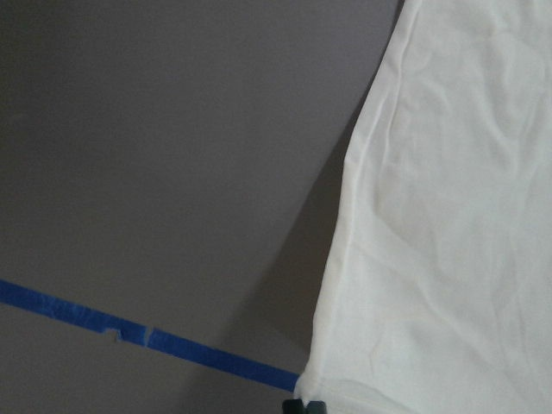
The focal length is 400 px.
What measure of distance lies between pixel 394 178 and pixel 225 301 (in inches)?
4.60

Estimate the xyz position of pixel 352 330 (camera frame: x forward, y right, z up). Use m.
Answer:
(0.221, 0.042, -0.067)

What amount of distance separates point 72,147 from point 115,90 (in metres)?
0.03

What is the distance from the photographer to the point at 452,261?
23.8 centimetres

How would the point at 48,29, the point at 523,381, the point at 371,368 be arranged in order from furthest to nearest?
1. the point at 523,381
2. the point at 371,368
3. the point at 48,29

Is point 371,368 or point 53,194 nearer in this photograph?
point 53,194

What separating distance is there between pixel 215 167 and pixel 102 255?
71 mm

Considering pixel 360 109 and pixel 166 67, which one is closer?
pixel 166 67

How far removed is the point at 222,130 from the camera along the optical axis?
0.20 meters

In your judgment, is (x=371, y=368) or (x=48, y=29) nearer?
(x=48, y=29)

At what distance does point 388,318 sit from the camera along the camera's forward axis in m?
0.23

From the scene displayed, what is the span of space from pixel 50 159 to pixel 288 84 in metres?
0.12

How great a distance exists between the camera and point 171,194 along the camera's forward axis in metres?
0.20

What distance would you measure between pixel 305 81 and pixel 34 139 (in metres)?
0.14

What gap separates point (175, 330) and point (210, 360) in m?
0.03

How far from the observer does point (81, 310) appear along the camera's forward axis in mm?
201

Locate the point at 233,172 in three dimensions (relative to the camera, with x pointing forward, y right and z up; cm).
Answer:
(20.6, -2.2, 1.9)

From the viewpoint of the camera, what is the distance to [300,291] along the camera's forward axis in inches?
8.64

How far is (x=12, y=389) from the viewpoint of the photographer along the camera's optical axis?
19.8 cm

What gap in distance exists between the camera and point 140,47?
193mm

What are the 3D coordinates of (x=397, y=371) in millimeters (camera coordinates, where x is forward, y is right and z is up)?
(228, 69, -92)

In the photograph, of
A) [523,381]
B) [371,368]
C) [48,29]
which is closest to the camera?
[48,29]

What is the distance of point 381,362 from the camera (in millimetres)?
224
